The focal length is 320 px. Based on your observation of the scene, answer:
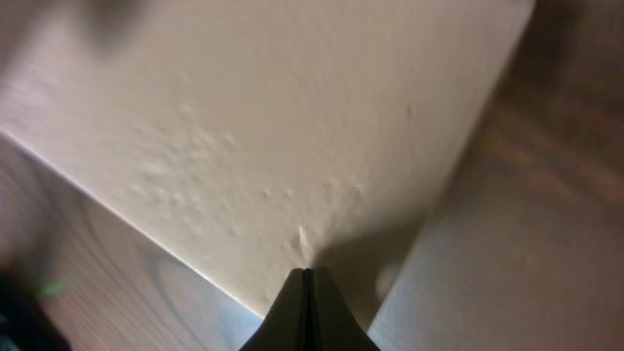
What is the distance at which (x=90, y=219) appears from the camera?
12.72 inches

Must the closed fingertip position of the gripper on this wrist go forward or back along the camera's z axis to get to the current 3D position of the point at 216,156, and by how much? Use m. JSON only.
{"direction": "forward", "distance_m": 0.023}

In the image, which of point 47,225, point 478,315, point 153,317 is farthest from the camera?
point 47,225

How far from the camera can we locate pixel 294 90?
12.4cm

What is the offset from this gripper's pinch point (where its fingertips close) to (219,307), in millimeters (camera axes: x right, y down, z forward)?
(-77, 81, 178)

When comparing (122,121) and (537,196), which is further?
(537,196)

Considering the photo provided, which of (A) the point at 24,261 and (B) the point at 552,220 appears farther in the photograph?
(A) the point at 24,261

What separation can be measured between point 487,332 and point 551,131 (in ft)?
0.432

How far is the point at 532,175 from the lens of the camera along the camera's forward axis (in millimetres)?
189

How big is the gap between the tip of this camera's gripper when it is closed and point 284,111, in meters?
0.065

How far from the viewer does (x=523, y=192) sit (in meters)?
0.192

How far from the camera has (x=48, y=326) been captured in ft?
1.160

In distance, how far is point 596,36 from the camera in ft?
0.579

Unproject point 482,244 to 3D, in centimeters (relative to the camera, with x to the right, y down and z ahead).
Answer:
(11.0, 4.5, 20.1)

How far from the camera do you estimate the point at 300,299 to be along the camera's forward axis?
73 millimetres

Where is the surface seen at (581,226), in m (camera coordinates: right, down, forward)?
(0.159, 0.031, 0.182)

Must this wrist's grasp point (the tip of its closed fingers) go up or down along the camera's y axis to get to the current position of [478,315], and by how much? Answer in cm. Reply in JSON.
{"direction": "down", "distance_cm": 5.7}

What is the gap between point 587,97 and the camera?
0.179 meters

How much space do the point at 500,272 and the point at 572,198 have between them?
0.060m

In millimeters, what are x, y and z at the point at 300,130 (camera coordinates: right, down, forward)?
(-3, -16, 119)

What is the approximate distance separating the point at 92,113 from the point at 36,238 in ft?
1.067

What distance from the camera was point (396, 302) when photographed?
0.221 m

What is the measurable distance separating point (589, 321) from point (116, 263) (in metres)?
0.378

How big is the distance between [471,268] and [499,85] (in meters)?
0.117

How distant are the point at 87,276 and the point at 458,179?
14.46 inches

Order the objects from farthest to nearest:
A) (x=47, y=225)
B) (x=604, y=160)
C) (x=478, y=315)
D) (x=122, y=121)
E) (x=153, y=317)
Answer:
1. (x=47, y=225)
2. (x=153, y=317)
3. (x=478, y=315)
4. (x=604, y=160)
5. (x=122, y=121)

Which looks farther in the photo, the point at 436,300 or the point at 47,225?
the point at 47,225
